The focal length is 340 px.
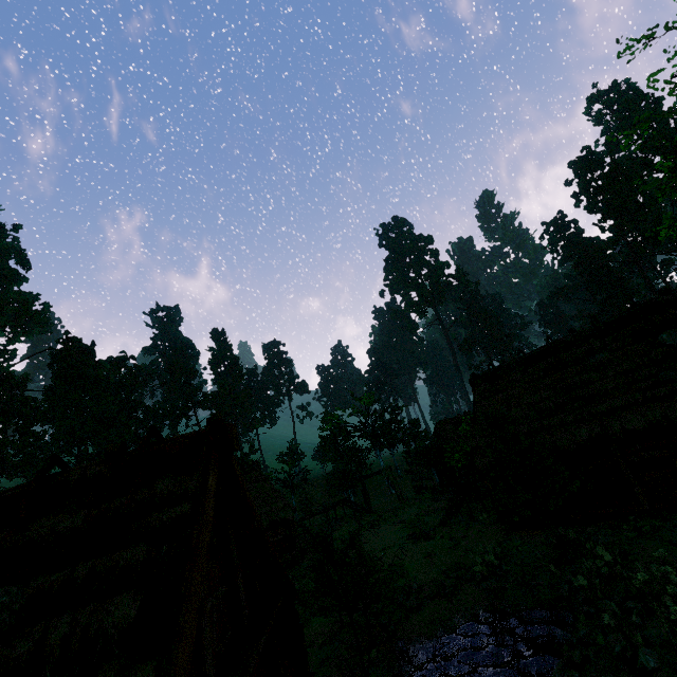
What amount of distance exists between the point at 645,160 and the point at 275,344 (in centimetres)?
7478

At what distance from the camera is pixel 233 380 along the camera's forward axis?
66.9 meters

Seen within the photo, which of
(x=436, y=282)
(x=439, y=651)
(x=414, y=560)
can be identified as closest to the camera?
(x=439, y=651)

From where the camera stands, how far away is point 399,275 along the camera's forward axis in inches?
2963

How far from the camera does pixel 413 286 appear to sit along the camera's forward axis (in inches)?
2849

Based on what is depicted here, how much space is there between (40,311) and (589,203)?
93.7 metres

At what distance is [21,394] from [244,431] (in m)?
32.8

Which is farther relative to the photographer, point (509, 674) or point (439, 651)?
point (439, 651)

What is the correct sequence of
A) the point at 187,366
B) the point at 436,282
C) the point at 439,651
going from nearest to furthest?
1. the point at 439,651
2. the point at 187,366
3. the point at 436,282

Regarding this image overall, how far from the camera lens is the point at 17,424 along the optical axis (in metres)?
39.2

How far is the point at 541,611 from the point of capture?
11852 mm

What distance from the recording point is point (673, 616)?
310 inches

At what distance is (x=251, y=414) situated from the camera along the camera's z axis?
68000mm

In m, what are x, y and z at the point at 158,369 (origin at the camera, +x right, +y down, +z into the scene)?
(-35.07, 6.07, 65.81)

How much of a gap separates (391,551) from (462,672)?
366 inches

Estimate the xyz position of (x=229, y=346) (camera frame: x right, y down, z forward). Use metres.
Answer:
(-21.97, 1.59, 67.94)

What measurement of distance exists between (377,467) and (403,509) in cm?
3336

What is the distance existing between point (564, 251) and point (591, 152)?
17.4 metres

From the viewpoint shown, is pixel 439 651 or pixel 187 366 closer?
pixel 439 651

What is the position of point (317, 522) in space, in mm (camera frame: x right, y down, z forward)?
(-2289, 20366, 37562)

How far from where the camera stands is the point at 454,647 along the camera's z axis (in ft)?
39.0

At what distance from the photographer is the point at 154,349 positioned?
70.4 metres

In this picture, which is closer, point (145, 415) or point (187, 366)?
point (145, 415)
